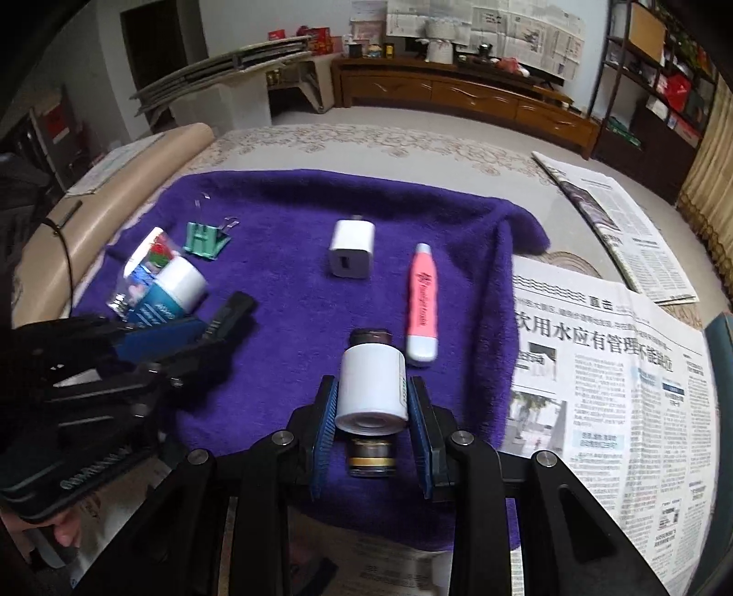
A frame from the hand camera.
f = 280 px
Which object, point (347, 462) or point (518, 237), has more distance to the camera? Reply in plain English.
Between point (347, 462) and point (518, 237), the one lying at greater depth is point (518, 237).
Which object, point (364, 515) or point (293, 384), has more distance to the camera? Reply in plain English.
Between point (364, 515) and point (293, 384), the one lying at greater depth is point (293, 384).
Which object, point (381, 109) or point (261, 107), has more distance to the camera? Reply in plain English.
Between point (381, 109) and point (261, 107), the one lying at greater depth is point (381, 109).
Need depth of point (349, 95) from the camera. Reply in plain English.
Point (349, 95) has a depth from the camera of 151.2cm.
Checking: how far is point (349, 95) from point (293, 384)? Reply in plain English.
Point (349, 95) and point (293, 384) sit about 205.1cm from each other.
